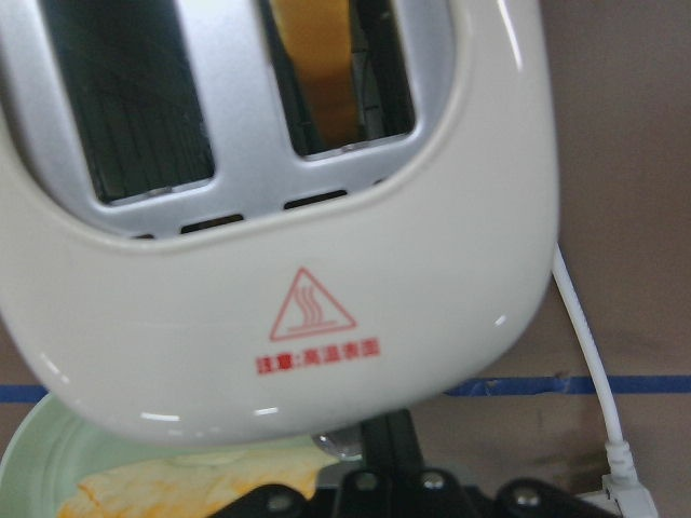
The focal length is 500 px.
estimated 3D distance, the red label seen at (313, 324) to the spot at (557, 326) - 8 inches
the spot at (557, 326) farther than the red label seen at (313, 324) by - 6 inches
the spot at (597, 307) to the spot at (262, 171) dist - 9 inches
the spot at (378, 188) depth (from camera) - 4 inches
the spot at (262, 171) depth estimate - 4 inches
